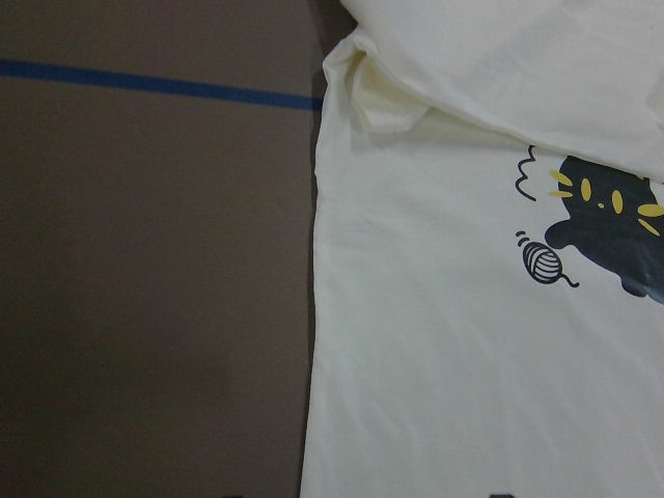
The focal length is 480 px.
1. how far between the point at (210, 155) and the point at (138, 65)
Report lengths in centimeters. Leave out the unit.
6.6
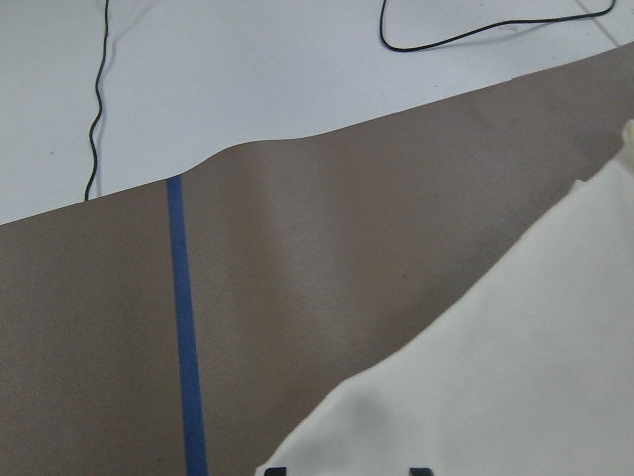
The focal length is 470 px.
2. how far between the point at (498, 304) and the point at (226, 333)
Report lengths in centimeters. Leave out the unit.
14.6
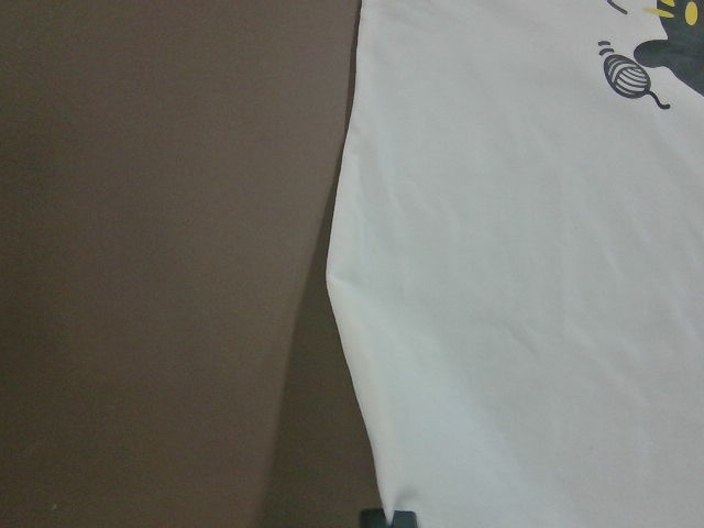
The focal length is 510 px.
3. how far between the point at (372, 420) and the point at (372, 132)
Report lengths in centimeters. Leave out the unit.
13.9
